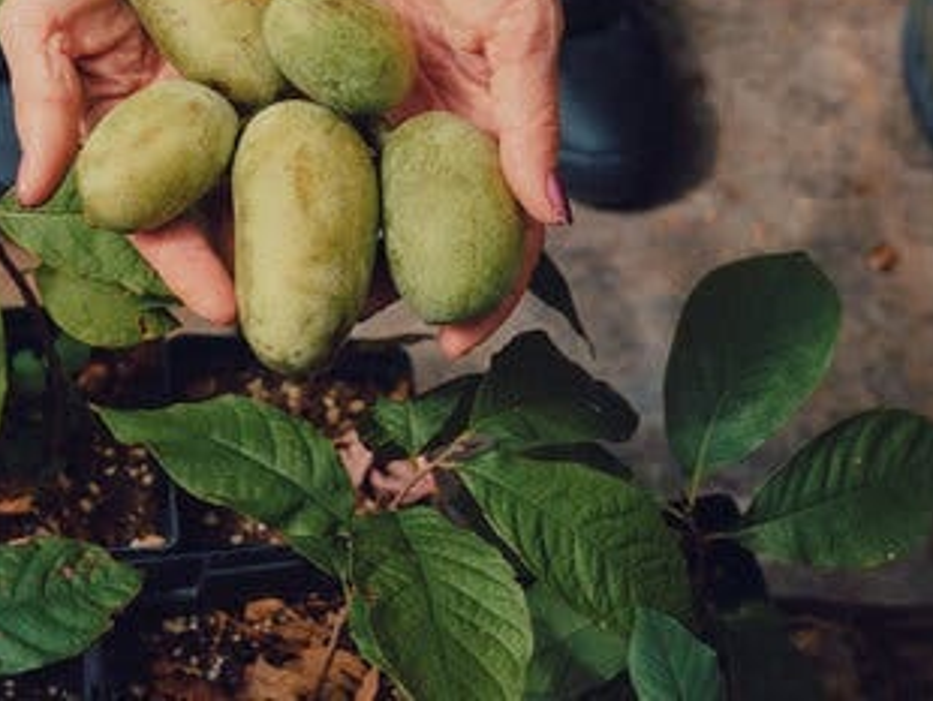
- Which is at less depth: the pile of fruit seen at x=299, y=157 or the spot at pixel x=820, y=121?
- The pile of fruit seen at x=299, y=157
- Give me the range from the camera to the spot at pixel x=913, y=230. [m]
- 1.32 m
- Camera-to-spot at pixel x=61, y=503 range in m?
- 1.04 m
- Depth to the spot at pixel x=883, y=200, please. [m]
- 1.33 m
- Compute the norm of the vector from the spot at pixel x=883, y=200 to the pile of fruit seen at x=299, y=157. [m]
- 0.48 m
